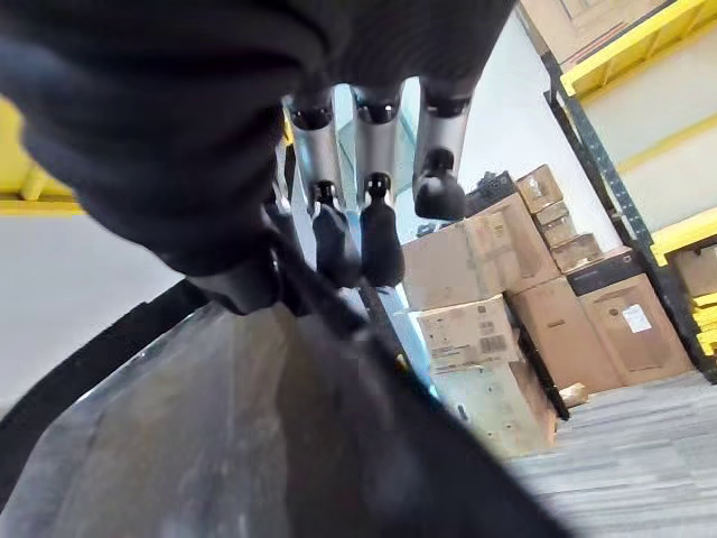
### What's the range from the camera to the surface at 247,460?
9.9 cm

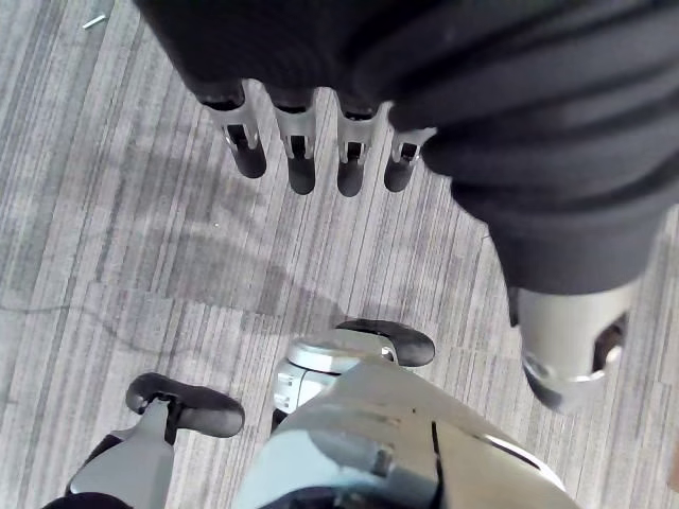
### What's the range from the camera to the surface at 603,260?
6.7 cm

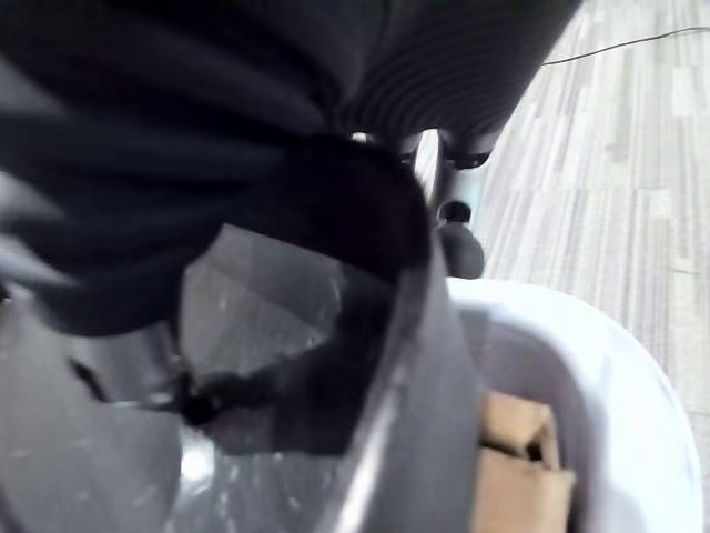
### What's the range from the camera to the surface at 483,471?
8.8 cm

